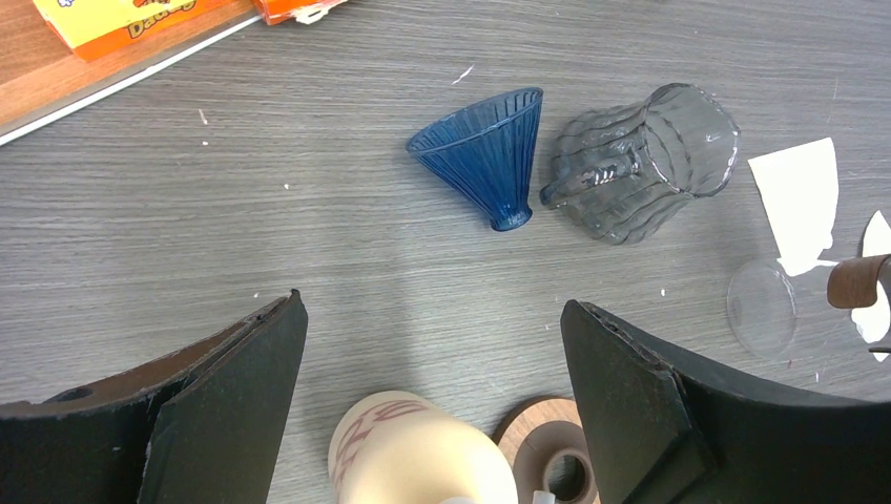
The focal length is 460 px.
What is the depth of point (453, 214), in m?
0.331
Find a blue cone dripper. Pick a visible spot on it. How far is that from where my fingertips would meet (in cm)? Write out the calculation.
Where the fingertips would meet: at (435, 309), depth: about 14.9 cm
Blue cone dripper: at (474, 147), depth: about 27.4 cm
Ahead = object depth - fingertip depth = 27.4 - 14.9 = 12.5 cm
Right of the fingertips: about 2.1 cm
Down from the fingertips: about -8.2 cm
Distance = sqrt(ahead^2 + right^2 + down^2) = sqrt(12.5^2 + 2.1^2 + (-8.2)^2) = 15.1 cm
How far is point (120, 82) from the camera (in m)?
0.275
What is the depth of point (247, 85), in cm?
30.1
